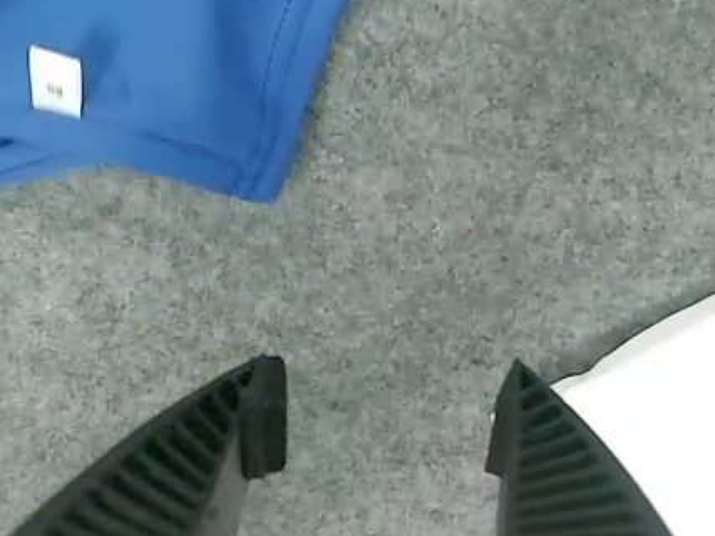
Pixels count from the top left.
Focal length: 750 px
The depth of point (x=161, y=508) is 3.7 in.
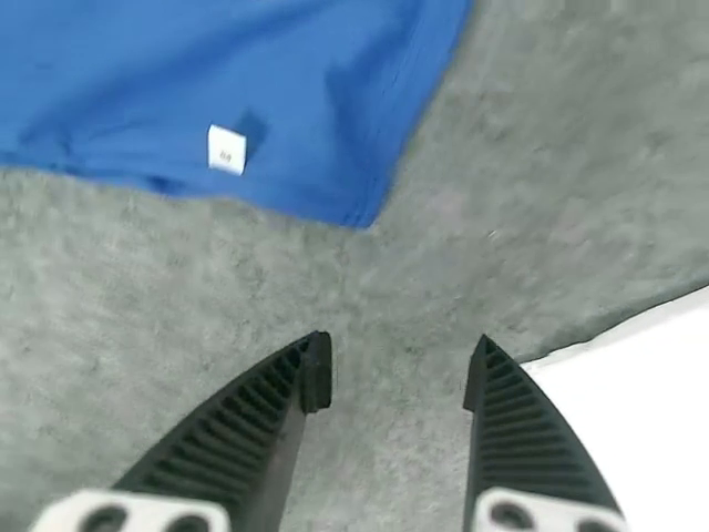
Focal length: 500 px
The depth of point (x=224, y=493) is 3.2 in.
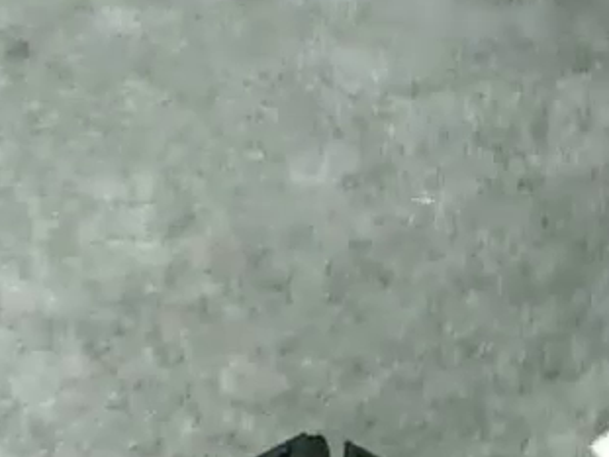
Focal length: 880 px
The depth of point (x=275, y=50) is 8.3 in.
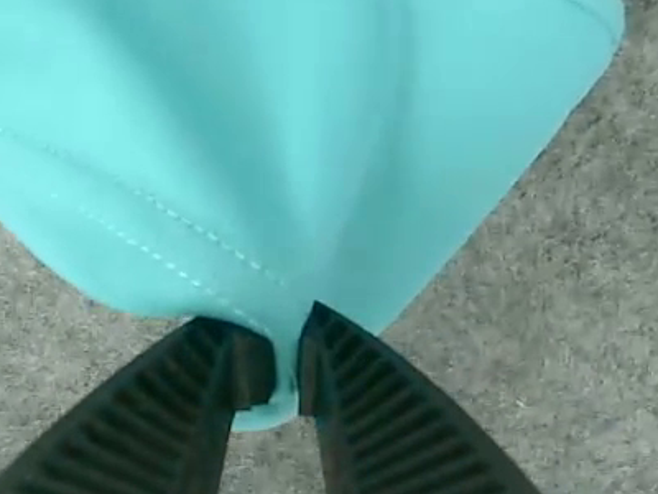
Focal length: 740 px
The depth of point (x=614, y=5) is 6.9 in.
